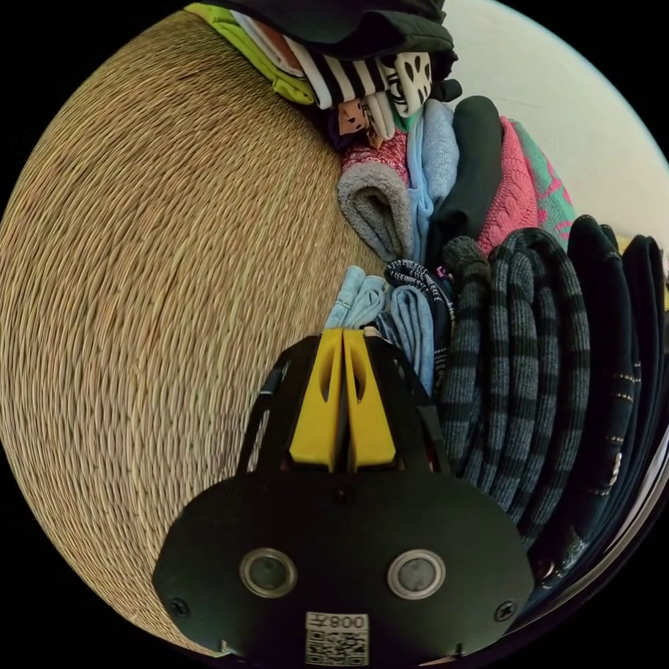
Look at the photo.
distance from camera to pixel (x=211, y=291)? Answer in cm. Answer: From the look of it, pixel (x=211, y=291) is 8.3 centimeters from the camera.
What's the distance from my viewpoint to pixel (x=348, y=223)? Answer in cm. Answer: Measured from the camera, pixel (x=348, y=223) is 20.6 centimeters away.
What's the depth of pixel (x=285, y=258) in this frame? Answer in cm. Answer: Measured from the camera, pixel (x=285, y=258) is 12.3 centimeters away.
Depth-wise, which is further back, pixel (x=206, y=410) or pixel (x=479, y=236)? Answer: In terms of distance to the camera, between pixel (x=206, y=410) and pixel (x=479, y=236) the larger belongs to pixel (x=479, y=236).
